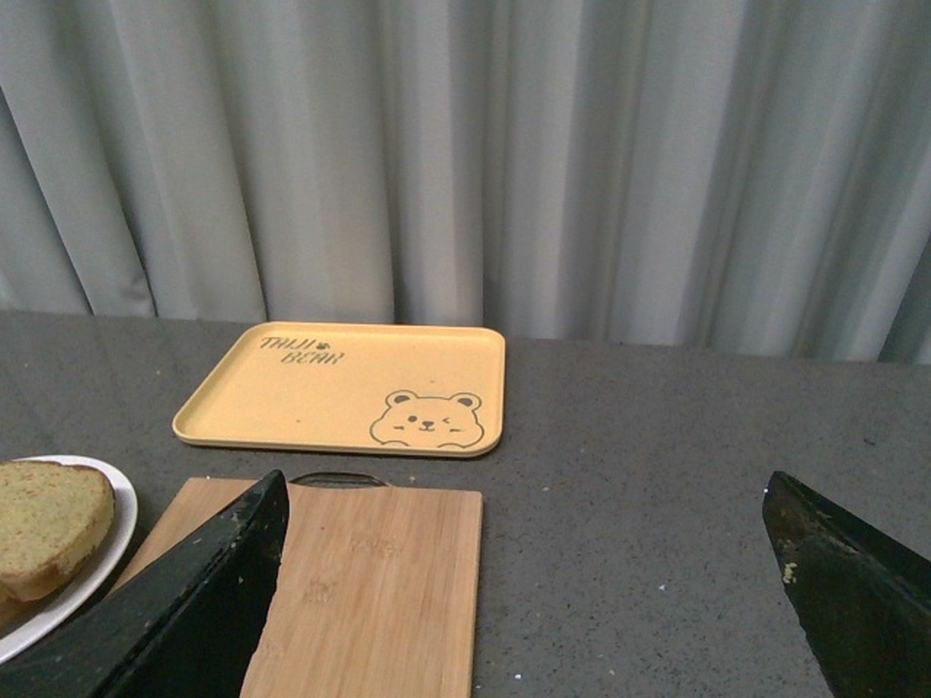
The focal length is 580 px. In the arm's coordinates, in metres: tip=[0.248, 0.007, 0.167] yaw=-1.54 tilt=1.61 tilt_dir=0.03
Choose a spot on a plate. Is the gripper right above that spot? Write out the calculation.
Plate: pixel (34, 626)
Going straight down, the gripper lands: below the picture
Gap right in the picture ≈ -0.279 m
Gap up in the picture ≈ 0.155 m
Picture right, in the arm's axes = (cos(yaw), sin(yaw)) = (cos(-1.54), sin(-1.54)) = (0.031, -1.000)
Picture up, in the arm's axes = (-sin(yaw), cos(yaw)) = (1.000, 0.031)
Move = gap right × picture right + gap up × picture up = -0.279 × (0.031, -1.000) + 0.155 × (1.000, 0.031) = (0.146, 0.284) m
Goal = tip + move = (0.248, 0.007) + (0.146, 0.284) = (0.394, 0.291) m
Distance to move = √(0.146² + 0.284²) = 0.319 m
Lined up (within 0.02 m)? 0.319 ≥ 0.02, so no
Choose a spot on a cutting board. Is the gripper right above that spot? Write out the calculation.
Cutting board: pixel (373, 604)
Going straight down, the gripper lands: below the picture
Gap right in the picture ≈ -0.074 m
Gap up in the picture ≈ 0.171 m
Picture right, in the arm's axes = (cos(yaw), sin(yaw)) = (cos(-1.54), sin(-1.54)) = (0.031, -1.000)
Picture up, in the arm's axes = (-sin(yaw), cos(yaw)) = (1.000, 0.031)
Move = gap right × picture right + gap up × picture up = -0.074 × (0.031, -1.000) + 0.171 × (1.000, 0.031) = (0.169, 0.079) m
Goal = tip + move = (0.248, 0.007) + (0.169, 0.079) = (0.417, 0.086) m
Distance to move = √(0.169² + 0.079²) = 0.187 m
Lined up (within 0.02 m)? 0.187 ≥ 0.02, so no
